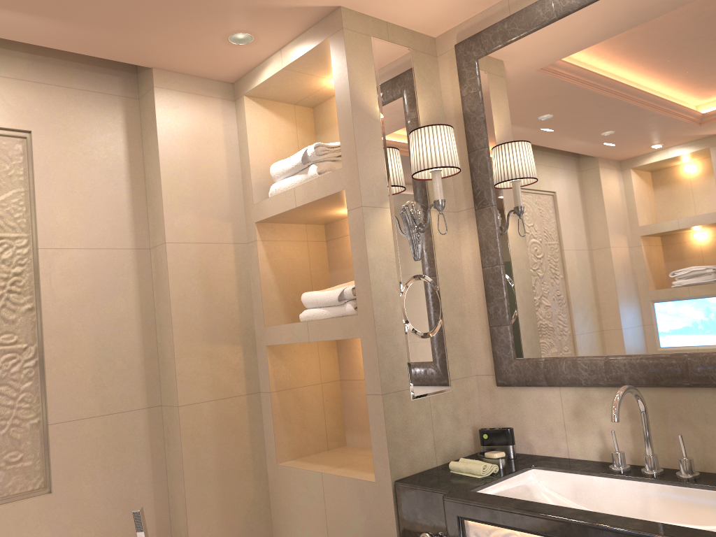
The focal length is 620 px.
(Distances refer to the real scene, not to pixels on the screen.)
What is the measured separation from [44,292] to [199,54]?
3.55 ft

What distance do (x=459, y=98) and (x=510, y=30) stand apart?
33 centimetres

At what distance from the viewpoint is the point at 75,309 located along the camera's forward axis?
2.33m

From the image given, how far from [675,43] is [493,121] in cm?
65

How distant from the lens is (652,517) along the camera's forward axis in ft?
5.71

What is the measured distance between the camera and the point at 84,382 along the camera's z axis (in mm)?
2318

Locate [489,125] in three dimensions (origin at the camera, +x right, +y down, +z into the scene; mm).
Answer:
(486, -530, 2298)

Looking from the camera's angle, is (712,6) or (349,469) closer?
(712,6)

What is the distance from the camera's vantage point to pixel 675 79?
5.91 ft

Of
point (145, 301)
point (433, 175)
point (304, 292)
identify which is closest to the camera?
point (433, 175)

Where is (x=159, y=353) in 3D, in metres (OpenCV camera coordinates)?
(-0.80, 0.34, 2.51)

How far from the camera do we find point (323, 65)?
8.12ft

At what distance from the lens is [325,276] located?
2850mm

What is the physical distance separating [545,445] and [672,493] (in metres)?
0.50

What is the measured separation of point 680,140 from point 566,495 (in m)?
1.13

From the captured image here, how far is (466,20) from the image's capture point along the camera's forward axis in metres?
2.39

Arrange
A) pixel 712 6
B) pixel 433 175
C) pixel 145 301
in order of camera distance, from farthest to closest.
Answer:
pixel 145 301
pixel 433 175
pixel 712 6

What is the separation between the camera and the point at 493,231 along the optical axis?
2274mm

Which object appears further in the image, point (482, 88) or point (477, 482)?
point (482, 88)

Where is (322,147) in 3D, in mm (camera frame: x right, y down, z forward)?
(-135, -462, 2376)

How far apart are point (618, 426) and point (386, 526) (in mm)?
819

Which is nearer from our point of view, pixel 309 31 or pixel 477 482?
pixel 477 482

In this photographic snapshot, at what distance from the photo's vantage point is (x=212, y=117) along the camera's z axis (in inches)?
105
